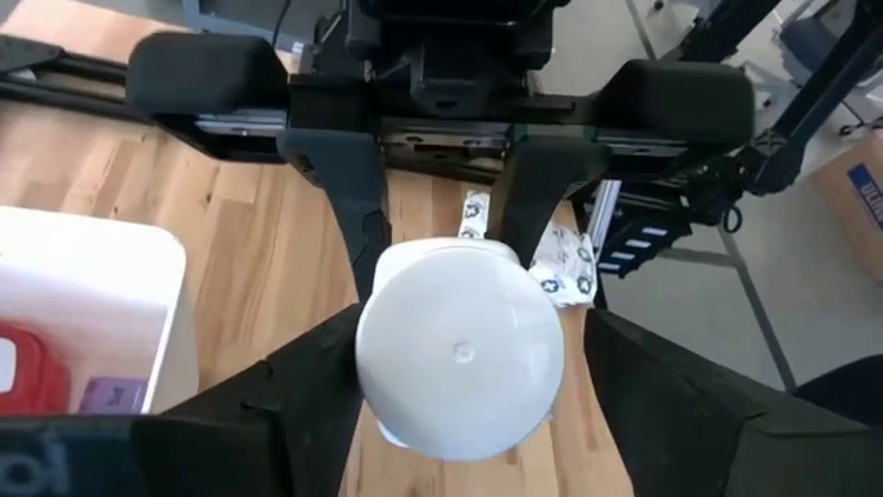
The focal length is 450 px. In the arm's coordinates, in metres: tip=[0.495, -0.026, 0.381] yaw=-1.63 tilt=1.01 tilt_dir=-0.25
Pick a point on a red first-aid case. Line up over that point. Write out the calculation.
Red first-aid case: pixel (37, 395)
Going straight down, the gripper lands at: (485, 330)
Offset right in the picture ~ -0.225 m
Offset up in the picture ~ 0.053 m, ignoring height (the point only appears below the landing spot because of the viewpoint)
Picture right, in the arm's axes = (cos(yaw), sin(yaw)) = (cos(-1.63), sin(-1.63)) = (-0.059, -0.998)
Picture up, in the arm's axes = (-sin(yaw), cos(yaw)) = (0.998, -0.059)
Move = offset right * picture right + offset up * picture up = -0.225 * (-0.059, -0.998) + 0.053 * (0.998, -0.059) = (0.066, 0.221) m
New position = tip + move = (0.495, -0.026) + (0.066, 0.221) = (0.561, 0.195) m
Distance to move = sqrt(0.066**2 + 0.221**2) = 0.231 m
Already lined up (within 0.02 m)? 0.231 >= 0.02, so no
